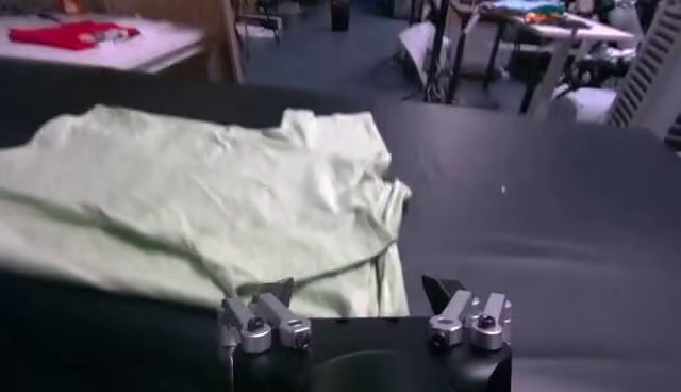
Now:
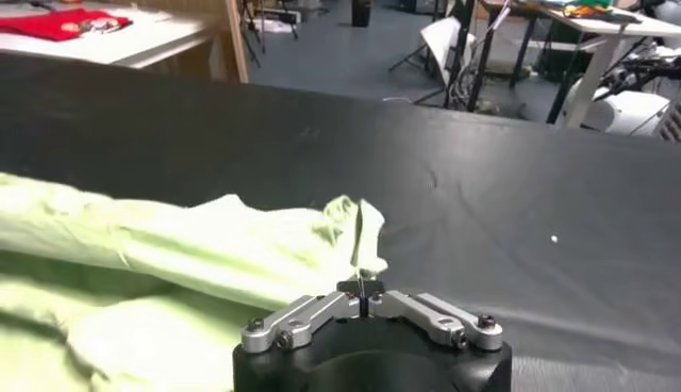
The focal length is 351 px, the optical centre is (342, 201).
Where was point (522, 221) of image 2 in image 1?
[484, 180]
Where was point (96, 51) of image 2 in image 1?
[113, 59]
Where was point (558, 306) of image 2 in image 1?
[506, 230]
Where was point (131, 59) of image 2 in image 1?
[144, 66]
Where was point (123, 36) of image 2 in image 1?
[135, 45]
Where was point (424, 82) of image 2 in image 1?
[403, 84]
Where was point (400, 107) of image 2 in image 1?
[388, 101]
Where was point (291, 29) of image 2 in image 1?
[273, 34]
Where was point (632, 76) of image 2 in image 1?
[587, 74]
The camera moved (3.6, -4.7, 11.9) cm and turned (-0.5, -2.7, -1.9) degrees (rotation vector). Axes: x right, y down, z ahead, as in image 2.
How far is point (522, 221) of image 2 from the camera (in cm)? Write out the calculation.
Same point in image 1: (484, 180)
Lens distortion: small
With the camera's turn undone = (484, 180) rotated by (0.5, 2.7, 1.9) degrees = (504, 182)
Shift in y = 182 - 221 = -39 px
Pixels from centre = 182 - 201 = -19 px
Depth = (focal length × move down - pixels from centre × move ahead) / shift = (351 × (-4.7) - (-19) × 11.9) / (-39) = (-1649.7 - (-226.1)) / (-39) = -1423.6 / (-39) = 36.5 cm
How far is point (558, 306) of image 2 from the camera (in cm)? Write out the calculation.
Same point in image 1: (506, 230)
Lens distortion: small
With the camera's turn undone = (506, 230) rotated by (0.5, 2.7, 1.9) degrees = (525, 233)
Shift in y = 233 - 306 = -73 px
Pixels from centre = 233 - 201 = 32 px
Depth = (focal length × move down - pixels from centre × move ahead) / shift = (351 × (-4.7) - 32 × 11.9) / (-73) = (-1649.7 - 380.8) / (-73) = -2030.5 / (-73) = 27.8 cm
